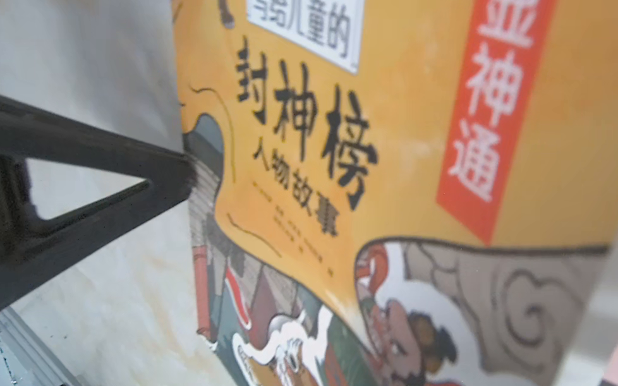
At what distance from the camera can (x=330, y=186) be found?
0.361 ft

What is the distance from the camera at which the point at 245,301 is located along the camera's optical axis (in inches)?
7.29

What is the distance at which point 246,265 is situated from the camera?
175 millimetres

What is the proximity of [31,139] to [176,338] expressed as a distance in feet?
0.519

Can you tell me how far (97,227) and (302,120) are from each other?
9.9 cm

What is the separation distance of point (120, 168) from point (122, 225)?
2.0 centimetres

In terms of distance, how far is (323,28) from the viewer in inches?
3.77

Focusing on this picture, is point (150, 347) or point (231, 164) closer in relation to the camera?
point (231, 164)

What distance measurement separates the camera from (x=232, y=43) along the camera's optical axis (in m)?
0.139

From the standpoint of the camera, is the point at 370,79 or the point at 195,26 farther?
the point at 195,26

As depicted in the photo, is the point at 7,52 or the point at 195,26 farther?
the point at 7,52

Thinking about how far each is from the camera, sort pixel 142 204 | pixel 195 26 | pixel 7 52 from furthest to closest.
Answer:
pixel 7 52, pixel 142 204, pixel 195 26

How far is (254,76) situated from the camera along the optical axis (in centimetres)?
13.2

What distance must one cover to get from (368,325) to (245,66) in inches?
3.19

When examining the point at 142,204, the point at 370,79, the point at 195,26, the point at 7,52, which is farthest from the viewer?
the point at 7,52

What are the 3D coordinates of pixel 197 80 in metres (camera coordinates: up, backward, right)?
(0.040, -0.169, -0.040)

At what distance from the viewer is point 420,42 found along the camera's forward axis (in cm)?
7.4

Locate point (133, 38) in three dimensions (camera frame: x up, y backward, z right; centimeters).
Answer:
(6.3, -20.0, -7.3)

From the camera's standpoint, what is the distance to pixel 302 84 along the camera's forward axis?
11.0 centimetres

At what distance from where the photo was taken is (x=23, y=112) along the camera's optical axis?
162 mm

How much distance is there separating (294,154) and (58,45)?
19.3 centimetres

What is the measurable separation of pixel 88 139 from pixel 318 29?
0.344ft

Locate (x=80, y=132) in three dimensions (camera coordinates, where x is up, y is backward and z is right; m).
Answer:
(0.020, -0.167, -0.077)
